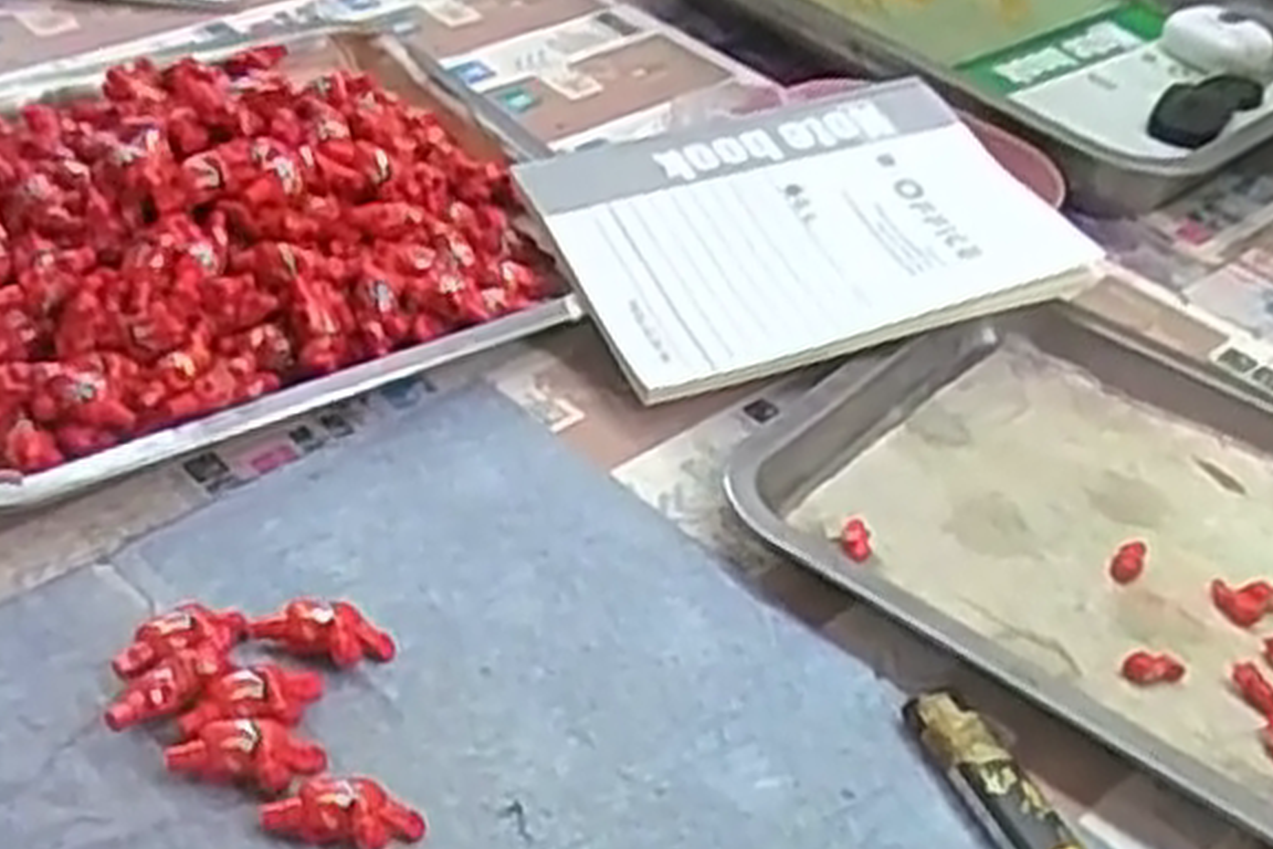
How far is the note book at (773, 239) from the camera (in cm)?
62.0
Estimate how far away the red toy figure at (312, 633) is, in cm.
46.3
